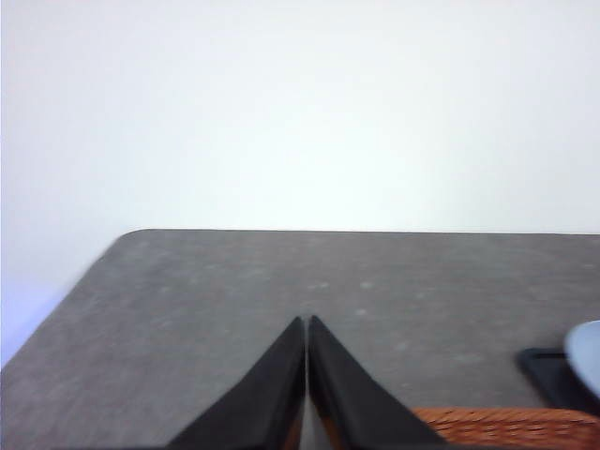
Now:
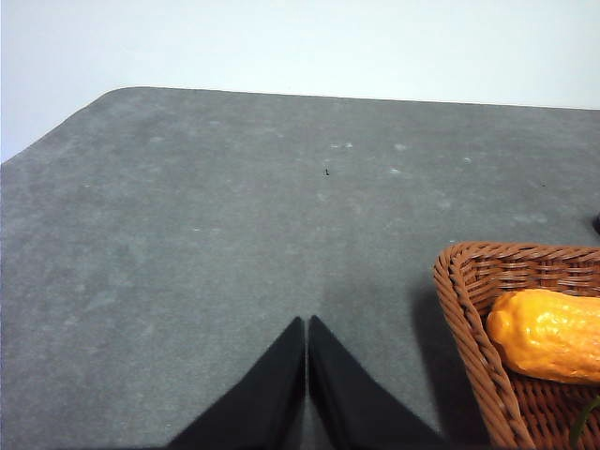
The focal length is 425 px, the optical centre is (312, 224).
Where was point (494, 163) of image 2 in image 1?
[441, 299]
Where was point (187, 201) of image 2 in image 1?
[195, 355]
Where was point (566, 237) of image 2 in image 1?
[493, 375]
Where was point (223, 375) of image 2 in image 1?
out of view
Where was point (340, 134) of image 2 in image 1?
[317, 273]
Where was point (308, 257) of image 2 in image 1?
hidden
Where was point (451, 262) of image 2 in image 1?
hidden
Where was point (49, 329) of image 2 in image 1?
out of view
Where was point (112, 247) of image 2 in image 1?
[139, 407]
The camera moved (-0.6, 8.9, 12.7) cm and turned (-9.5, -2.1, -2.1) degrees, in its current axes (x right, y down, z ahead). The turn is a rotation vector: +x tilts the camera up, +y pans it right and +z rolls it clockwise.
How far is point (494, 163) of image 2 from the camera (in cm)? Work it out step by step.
Same point in image 1: (441, 299)
Lens distortion: small
With the camera's turn undone = (441, 299) rotated by (9.5, 2.1, 2.1) degrees = (454, 233)
Shift in y = 233 - 163 = 70 px
Pixels from centre = 233 - 224 = 9 px
Depth = (focal length * move down - pixels from centre * move ahead) / shift = (425 * 8.9 - 9 * 12.7) / 70 = (3782.5 - 114.3) / 70 = 3668.2 / 70 = 52.4 cm
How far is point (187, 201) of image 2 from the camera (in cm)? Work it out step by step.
Same point in image 1: (195, 355)
Lens distortion: small
With the camera's turn undone = (195, 355) rotated by (9.5, 2.1, 2.1) degrees = (212, 276)
Shift in y = 276 - 201 = 75 px
Pixels from centre = 276 - 224 = 52 px
Depth = (focal length * move down - pixels from centre * move ahead) / shift = (425 * 8.9 - 52 * 12.7) / 75 = (3782.5 - 660.4) / 75 = 3122.1 / 75 = 41.6 cm
